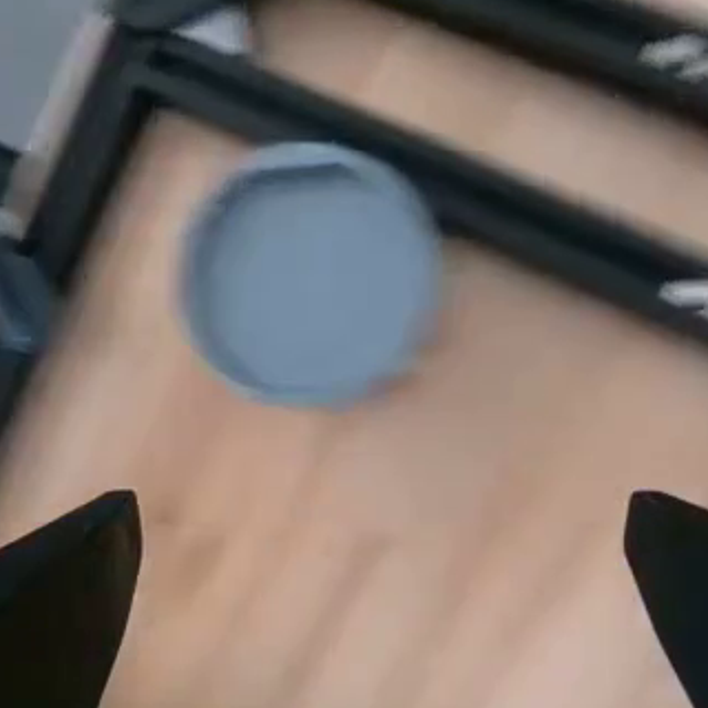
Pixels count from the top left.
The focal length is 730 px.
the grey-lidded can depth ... 196 mm
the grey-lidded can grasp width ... 68 mm
